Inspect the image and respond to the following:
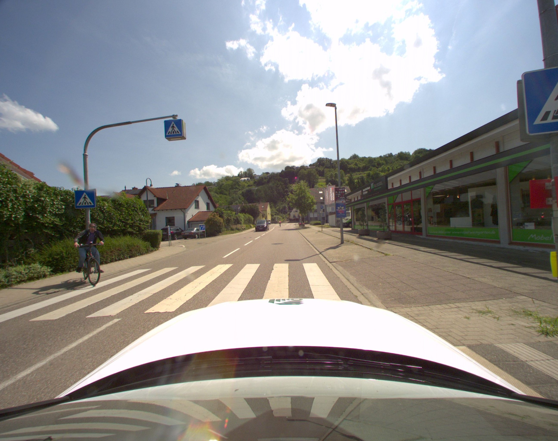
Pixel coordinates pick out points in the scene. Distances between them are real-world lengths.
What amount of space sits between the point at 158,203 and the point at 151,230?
811 inches

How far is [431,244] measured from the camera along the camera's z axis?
9586 millimetres

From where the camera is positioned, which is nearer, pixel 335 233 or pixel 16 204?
pixel 16 204

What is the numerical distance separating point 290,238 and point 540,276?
14.6 metres

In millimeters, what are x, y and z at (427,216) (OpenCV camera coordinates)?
(8337, -136, 12047)

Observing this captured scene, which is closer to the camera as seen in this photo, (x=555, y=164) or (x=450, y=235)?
(x=555, y=164)

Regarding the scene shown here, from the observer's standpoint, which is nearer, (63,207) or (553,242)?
(553,242)

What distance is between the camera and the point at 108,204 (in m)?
10.4

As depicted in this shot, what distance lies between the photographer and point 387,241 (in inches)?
453

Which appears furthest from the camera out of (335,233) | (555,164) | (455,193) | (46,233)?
(335,233)

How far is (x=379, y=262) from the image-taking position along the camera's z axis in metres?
6.58

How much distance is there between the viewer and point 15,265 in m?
6.83

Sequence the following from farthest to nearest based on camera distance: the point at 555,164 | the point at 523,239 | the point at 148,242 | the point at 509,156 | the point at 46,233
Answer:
the point at 148,242, the point at 46,233, the point at 523,239, the point at 555,164, the point at 509,156

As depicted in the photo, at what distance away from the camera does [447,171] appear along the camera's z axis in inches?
306

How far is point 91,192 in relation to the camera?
867 cm

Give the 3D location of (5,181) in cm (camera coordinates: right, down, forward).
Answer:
(-847, -113, 637)

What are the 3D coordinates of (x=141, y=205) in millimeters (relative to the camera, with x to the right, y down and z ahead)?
(-8537, -820, 12584)

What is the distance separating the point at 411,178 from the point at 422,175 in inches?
43.3

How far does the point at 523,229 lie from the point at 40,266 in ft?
52.6

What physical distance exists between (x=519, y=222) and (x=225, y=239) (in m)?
18.9

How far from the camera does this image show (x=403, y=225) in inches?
697

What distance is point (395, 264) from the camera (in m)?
6.20

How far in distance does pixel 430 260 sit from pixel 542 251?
153 inches
